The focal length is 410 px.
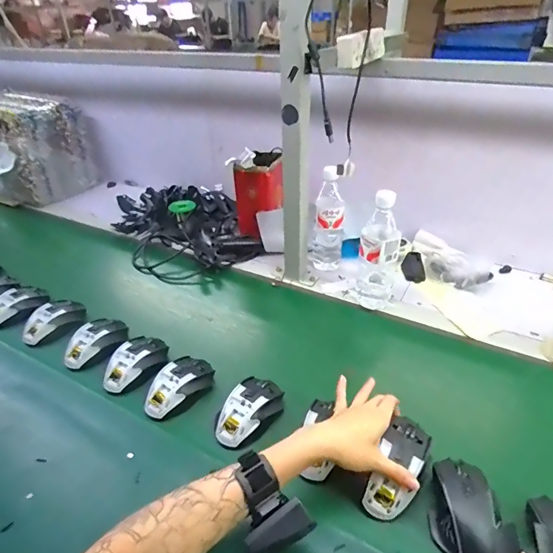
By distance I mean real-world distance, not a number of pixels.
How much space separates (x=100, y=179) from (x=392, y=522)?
134.0 cm

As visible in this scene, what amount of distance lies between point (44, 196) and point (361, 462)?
122.0cm

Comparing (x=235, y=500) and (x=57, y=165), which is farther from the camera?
(x=57, y=165)

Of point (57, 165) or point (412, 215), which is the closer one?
point (412, 215)

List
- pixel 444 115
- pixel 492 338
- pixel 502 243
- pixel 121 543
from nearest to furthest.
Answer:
pixel 121 543 < pixel 492 338 < pixel 444 115 < pixel 502 243

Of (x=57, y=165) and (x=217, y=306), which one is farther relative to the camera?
(x=57, y=165)

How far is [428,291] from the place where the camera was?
839 millimetres

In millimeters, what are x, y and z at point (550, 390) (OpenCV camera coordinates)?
(512, 213, 763)

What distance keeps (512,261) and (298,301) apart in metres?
0.482

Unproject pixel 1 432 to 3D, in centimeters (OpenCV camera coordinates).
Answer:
(-40.2, 22.9, 59.8)

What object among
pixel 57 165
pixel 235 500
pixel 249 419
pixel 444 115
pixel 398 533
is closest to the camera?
pixel 235 500

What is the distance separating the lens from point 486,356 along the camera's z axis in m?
0.821

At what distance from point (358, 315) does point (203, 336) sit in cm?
32.7

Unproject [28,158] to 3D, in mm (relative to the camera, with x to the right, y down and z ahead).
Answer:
(-697, -332, 1147)

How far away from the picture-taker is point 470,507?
452mm

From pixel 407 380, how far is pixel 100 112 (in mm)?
1172

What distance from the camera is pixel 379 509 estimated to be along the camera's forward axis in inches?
18.57

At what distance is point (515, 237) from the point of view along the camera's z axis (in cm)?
88.7

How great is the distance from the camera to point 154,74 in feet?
3.649

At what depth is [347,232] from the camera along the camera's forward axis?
956mm

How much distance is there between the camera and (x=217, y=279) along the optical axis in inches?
35.79

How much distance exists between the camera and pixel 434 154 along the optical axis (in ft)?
2.833

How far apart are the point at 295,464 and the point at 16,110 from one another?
1.209 metres
